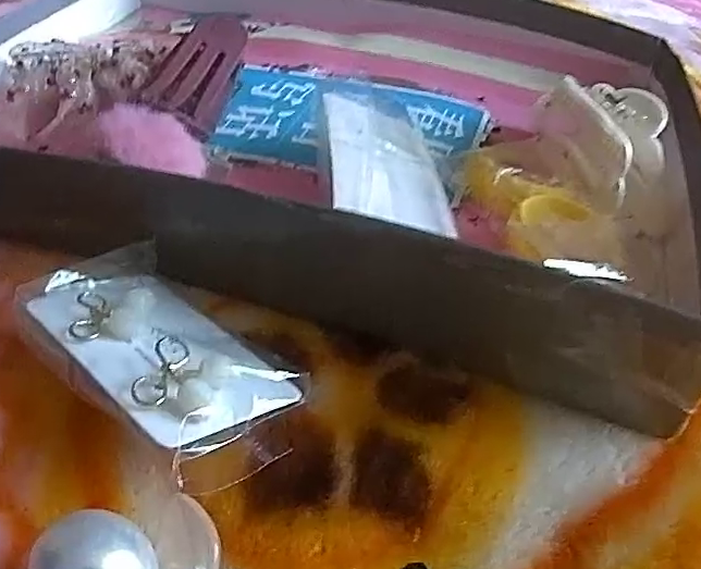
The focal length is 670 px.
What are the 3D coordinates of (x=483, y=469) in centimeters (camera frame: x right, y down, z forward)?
(3.3, 4.2, 15.2)

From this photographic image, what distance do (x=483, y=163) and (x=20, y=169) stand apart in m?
0.145

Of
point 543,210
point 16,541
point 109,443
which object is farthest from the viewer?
point 543,210

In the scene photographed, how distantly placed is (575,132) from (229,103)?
138 millimetres

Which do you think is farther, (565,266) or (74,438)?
(565,266)

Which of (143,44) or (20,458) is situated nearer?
(20,458)

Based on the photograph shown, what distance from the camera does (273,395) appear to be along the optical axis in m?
0.144

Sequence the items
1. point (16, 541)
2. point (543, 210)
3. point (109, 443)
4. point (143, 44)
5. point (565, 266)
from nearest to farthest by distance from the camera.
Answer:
point (16, 541)
point (109, 443)
point (565, 266)
point (543, 210)
point (143, 44)

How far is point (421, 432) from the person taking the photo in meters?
0.157

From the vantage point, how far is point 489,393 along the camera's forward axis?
0.167 m

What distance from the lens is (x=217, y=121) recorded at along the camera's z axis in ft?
0.833

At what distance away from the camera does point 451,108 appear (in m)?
0.279

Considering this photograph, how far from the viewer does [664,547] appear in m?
0.137

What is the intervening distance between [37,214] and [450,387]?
0.131 meters

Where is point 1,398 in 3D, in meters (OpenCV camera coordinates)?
(-0.088, 0.028, 0.151)

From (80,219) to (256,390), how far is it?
83 millimetres

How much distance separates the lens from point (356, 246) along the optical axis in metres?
0.158

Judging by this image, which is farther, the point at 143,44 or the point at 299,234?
the point at 143,44

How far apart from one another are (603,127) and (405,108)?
0.088m

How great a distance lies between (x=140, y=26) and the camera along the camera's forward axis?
1.164 ft

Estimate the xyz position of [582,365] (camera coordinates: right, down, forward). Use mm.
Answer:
(57, 17, 156)

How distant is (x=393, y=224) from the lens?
15.2cm

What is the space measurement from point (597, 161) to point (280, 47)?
0.178 meters
